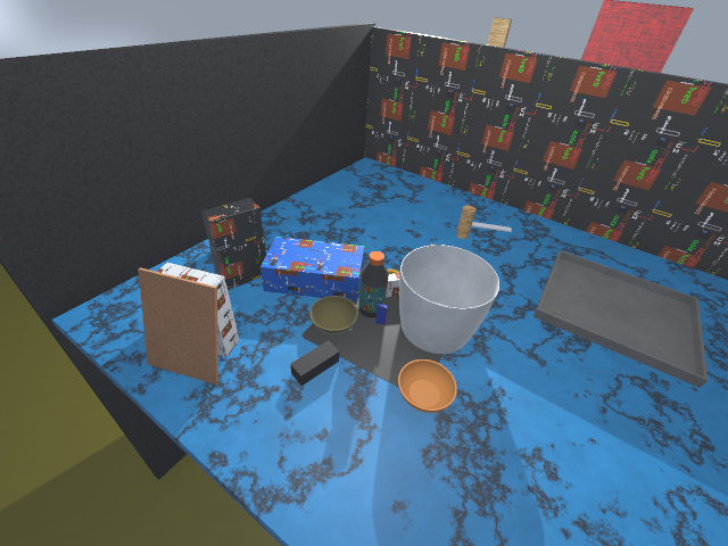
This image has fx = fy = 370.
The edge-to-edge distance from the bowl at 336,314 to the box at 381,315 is 39 millimetres.
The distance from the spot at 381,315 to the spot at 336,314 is 101 millimetres.
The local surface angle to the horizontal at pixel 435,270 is 83 deg.
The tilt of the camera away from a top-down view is 50 deg.
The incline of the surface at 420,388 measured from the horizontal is 0 deg.
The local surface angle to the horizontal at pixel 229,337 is 90 deg.
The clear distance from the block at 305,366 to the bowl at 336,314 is 22 millimetres.
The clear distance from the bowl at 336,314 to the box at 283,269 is 23 millimetres.
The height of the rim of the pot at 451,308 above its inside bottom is 145 millimetres.
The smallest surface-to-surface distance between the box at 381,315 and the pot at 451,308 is 23 millimetres.
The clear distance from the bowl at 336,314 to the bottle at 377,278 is 17 millimetres.
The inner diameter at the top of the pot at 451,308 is 182 millimetres.
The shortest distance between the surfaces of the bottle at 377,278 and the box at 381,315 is 11 millimetres.
